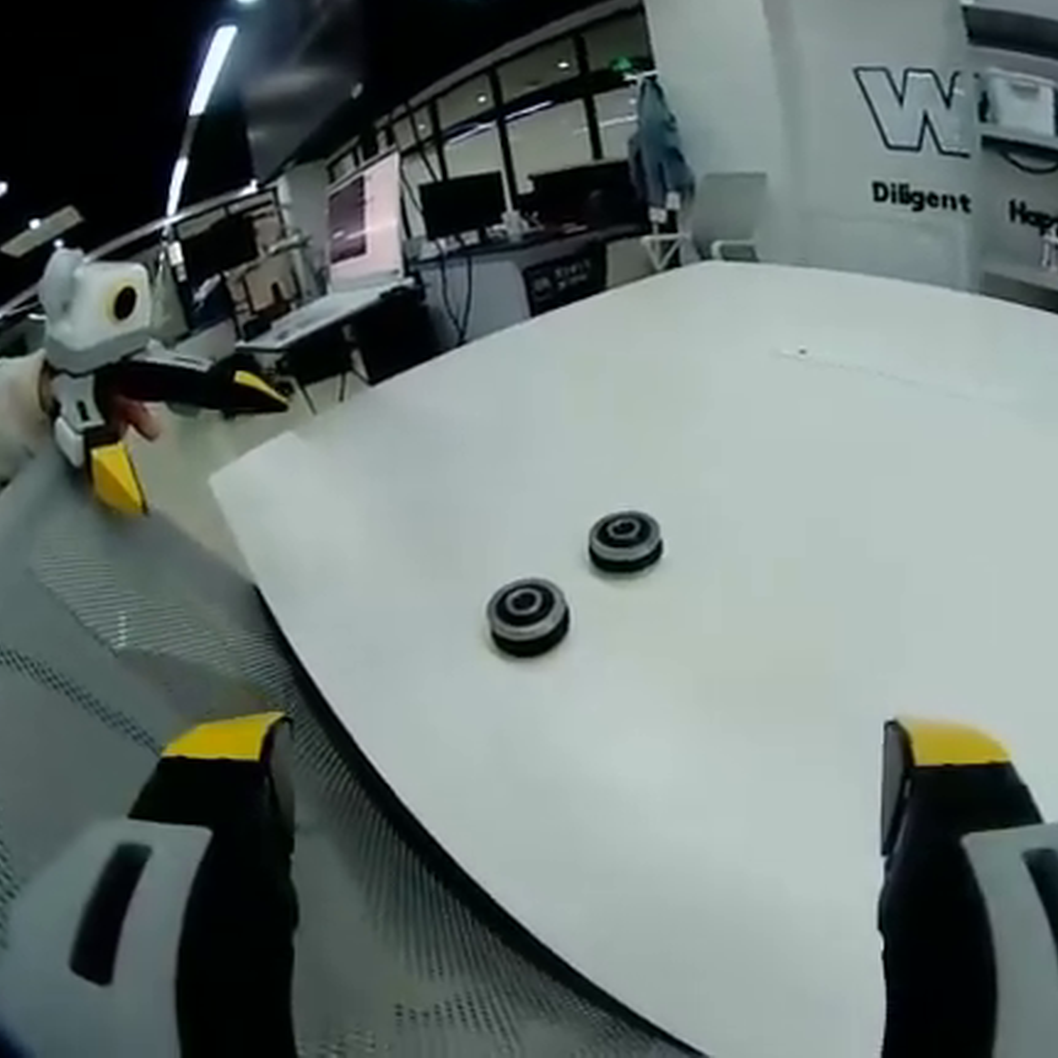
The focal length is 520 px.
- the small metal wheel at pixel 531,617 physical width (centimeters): 4.2
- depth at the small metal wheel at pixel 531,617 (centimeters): 25.7
